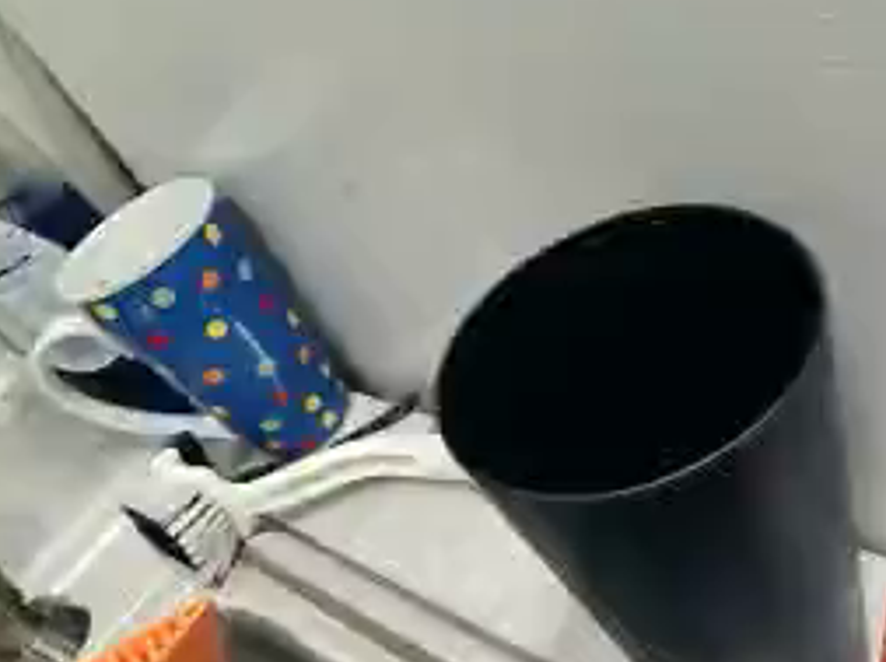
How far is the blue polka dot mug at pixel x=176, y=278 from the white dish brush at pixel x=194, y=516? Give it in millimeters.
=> 116 millimetres.
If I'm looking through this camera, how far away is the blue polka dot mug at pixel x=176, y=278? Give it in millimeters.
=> 379 millimetres.
